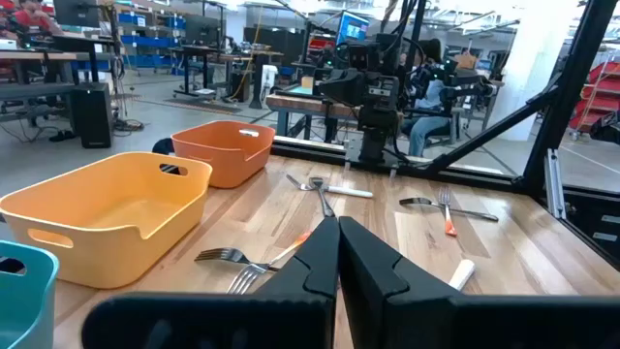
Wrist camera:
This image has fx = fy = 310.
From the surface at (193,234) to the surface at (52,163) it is 289 cm.
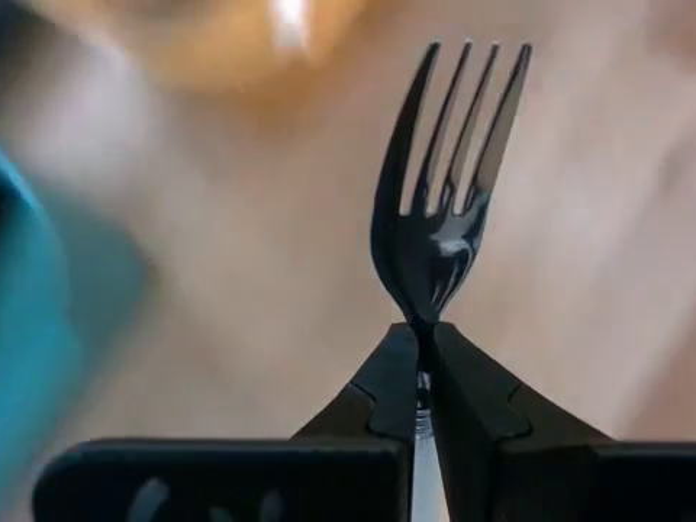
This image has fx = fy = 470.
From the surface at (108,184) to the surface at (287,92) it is 9 cm.
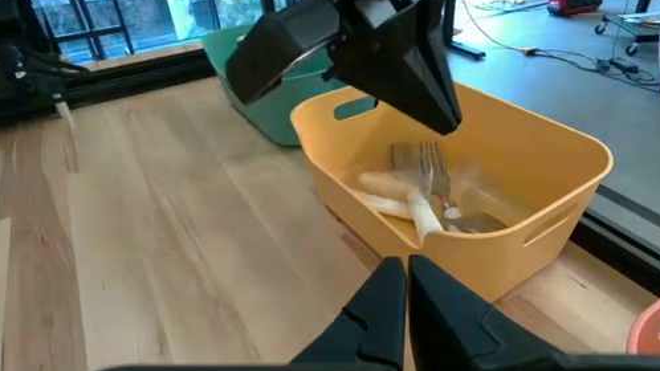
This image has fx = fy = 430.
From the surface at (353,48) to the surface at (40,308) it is 27 cm.
